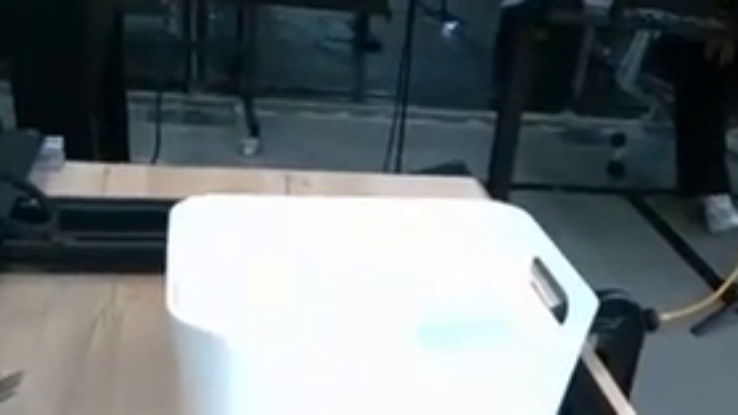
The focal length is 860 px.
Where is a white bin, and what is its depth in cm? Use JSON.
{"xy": [382, 315], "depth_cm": 49.9}
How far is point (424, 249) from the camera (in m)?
0.487
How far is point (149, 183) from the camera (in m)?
0.657
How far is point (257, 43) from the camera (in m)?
3.619
